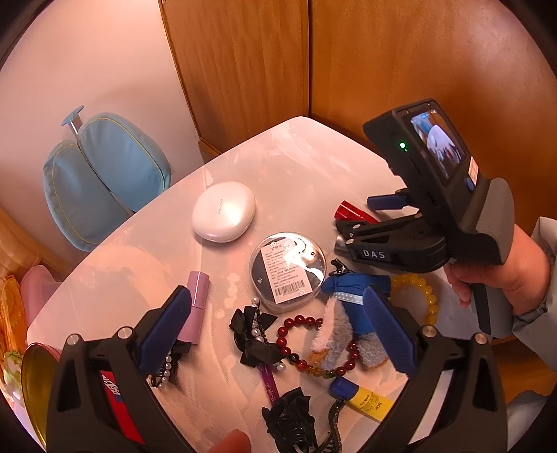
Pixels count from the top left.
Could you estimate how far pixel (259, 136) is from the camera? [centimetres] Roughly 35.3 cm.
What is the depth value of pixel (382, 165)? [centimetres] 29.8 cm from the camera.
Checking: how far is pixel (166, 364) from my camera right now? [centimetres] Maybe 15.2 cm.
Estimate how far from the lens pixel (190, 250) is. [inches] Close to 9.6 in.
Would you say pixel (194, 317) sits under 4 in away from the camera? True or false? False.
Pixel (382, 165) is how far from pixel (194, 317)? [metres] Estimated: 0.329 m.
